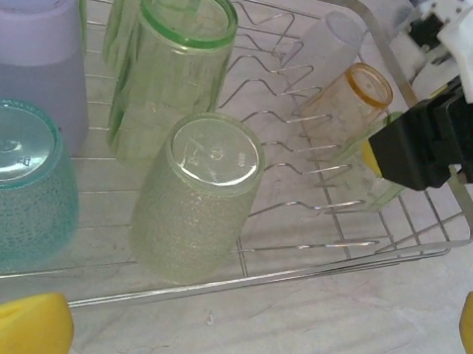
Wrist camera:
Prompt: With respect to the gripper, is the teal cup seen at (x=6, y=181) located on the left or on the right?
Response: The teal cup seen at (x=6, y=181)? left.

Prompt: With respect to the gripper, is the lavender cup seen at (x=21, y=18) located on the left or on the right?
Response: The lavender cup seen at (x=21, y=18)? left.

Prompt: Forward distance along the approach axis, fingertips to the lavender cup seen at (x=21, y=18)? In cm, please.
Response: About 14 centimetres.

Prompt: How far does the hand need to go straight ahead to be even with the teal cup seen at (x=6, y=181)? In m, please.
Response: 0.09 metres ahead.

